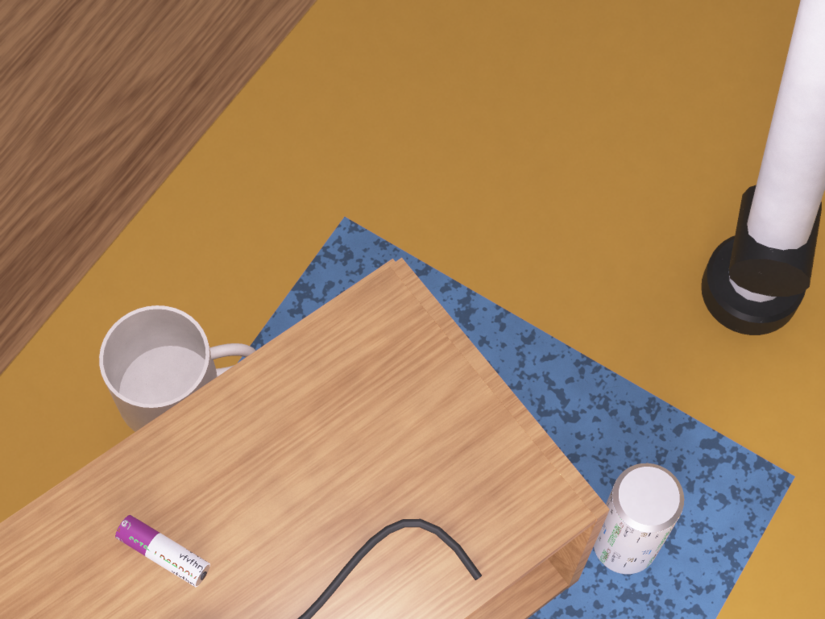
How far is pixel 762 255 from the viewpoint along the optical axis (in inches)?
48.27

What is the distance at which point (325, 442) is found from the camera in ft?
3.564

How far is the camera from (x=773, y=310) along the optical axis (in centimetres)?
131.4

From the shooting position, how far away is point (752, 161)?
4.629ft

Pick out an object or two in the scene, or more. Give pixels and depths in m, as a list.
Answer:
- battery (163,550): 1.036 m
- mug (158,362): 1.324 m

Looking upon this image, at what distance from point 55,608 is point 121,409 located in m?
0.253

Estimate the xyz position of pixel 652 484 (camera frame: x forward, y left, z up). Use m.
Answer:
(1.149, -0.177, -0.129)

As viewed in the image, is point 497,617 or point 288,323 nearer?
point 497,617

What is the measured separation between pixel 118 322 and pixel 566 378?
378mm

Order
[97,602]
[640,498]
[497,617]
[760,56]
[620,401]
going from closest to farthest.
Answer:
[97,602], [640,498], [497,617], [620,401], [760,56]

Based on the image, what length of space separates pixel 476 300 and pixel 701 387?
0.676 feet

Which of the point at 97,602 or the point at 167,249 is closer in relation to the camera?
the point at 97,602

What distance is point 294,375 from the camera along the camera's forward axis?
1.106m

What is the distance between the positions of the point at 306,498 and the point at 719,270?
45.4 centimetres

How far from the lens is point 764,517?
4.192 ft

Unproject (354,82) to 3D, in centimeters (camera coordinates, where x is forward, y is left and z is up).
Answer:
(144.1, 5.3, 21.0)

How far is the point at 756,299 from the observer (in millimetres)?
1314

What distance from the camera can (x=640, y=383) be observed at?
4.346 ft
